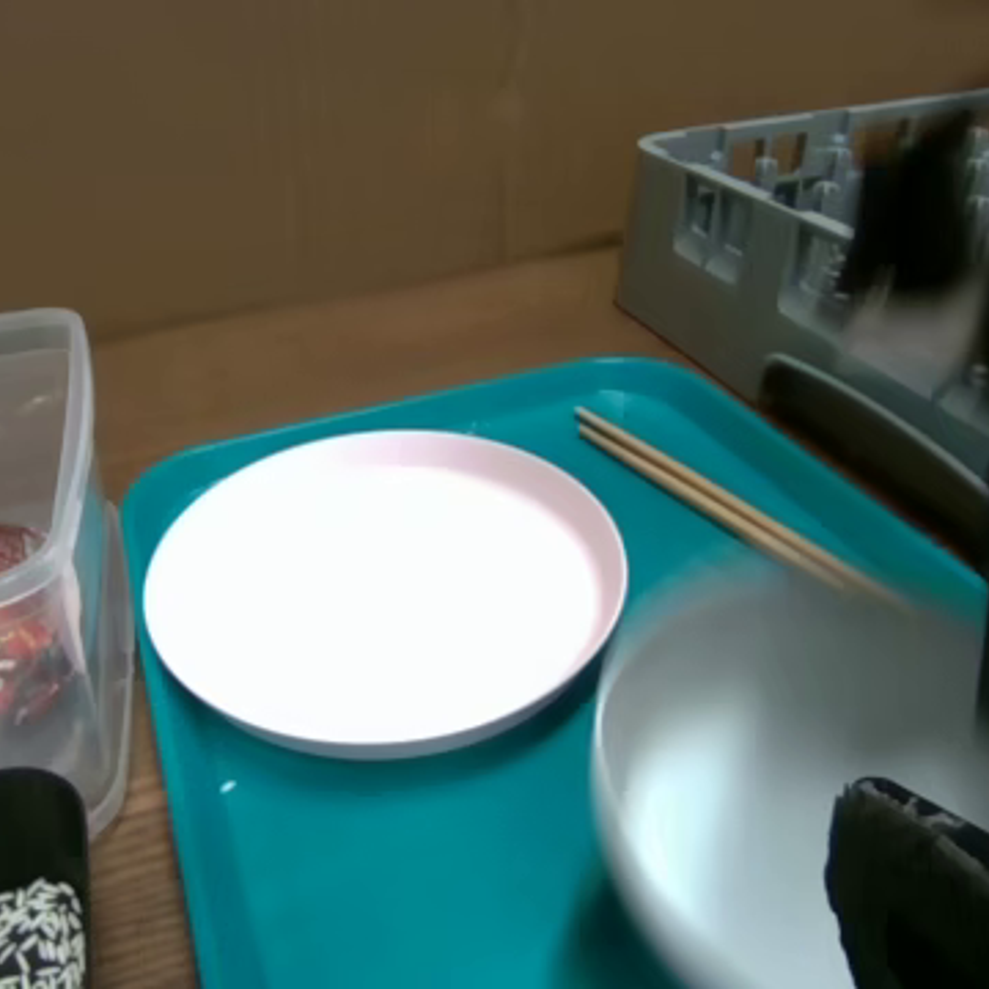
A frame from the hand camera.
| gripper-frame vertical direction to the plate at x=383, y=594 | Down. |
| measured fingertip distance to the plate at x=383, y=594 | 265 mm. |
